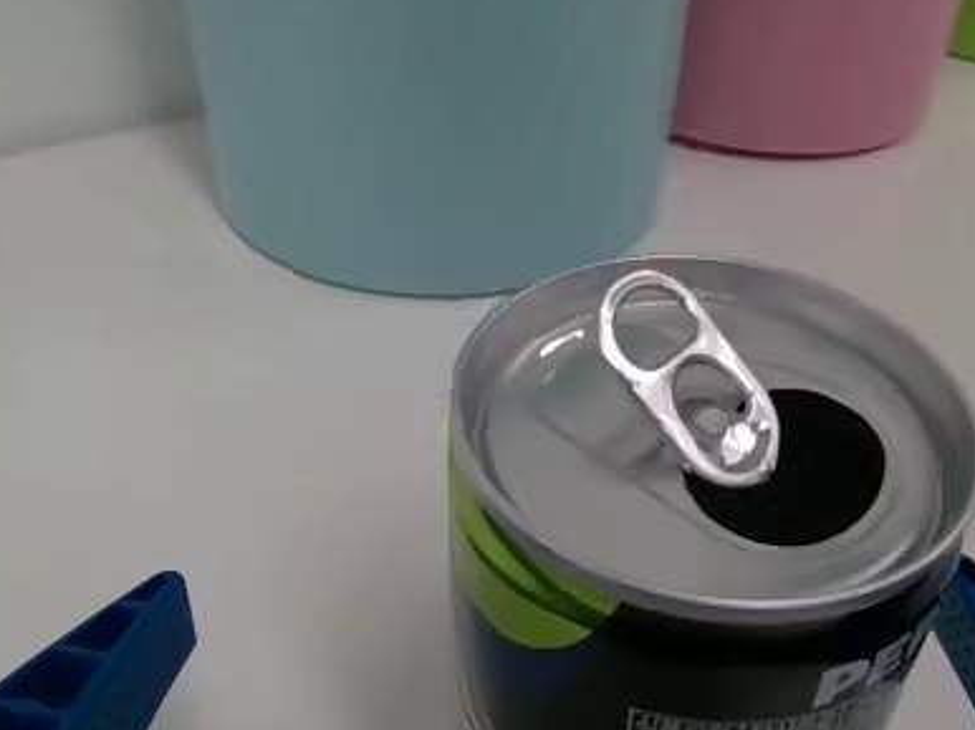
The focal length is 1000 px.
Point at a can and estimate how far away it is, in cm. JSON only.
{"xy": [700, 663], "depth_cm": 8.3}
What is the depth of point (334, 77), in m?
0.26
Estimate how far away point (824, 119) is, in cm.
37.1
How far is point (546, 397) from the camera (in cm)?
10.0
